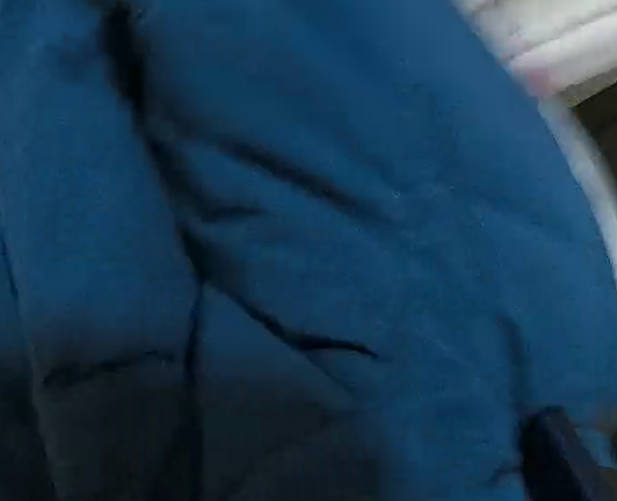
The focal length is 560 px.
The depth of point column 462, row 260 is 0.09 m.
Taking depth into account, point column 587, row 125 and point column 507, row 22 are 0.56 m apart.
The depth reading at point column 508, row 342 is 0.09 m.
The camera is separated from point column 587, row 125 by 1.27 m.
